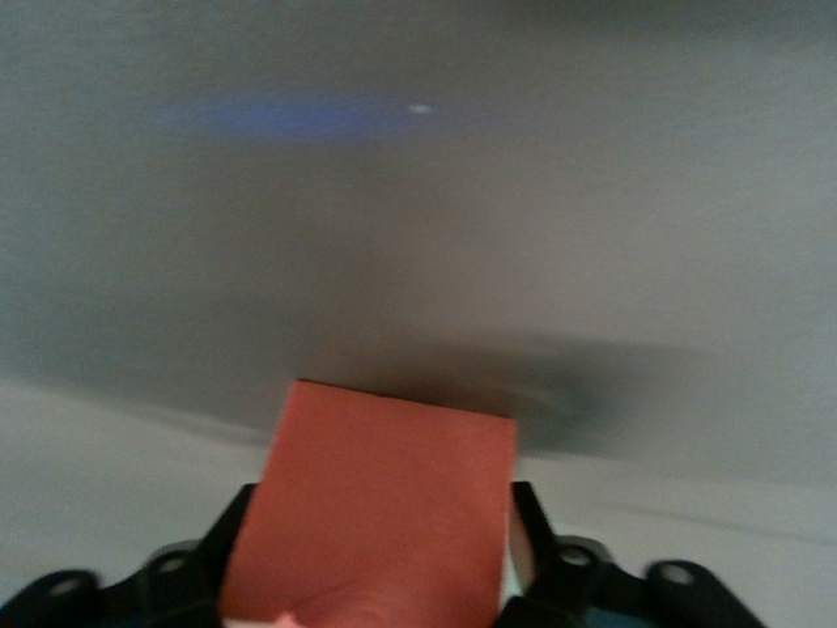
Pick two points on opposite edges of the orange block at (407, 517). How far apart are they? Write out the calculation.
True span ≈ 5.8 cm
Endpoints: (252, 497), (505, 530)
Span in pixels = sqrt((505 - 252)^2 + (530 - 497)^2) = 255 px
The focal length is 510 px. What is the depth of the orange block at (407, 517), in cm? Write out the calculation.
Depth = focal length * true span / span in pixels = 510 * 5.8 / 255 = 11.6 cm
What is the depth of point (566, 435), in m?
0.14
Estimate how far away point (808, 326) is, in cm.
9.9
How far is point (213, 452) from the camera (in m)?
0.19
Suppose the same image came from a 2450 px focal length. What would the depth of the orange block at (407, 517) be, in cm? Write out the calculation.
Depth = focal length * true span / span in pixels = 2450 * 5.8 / 255 = 55.7 cm
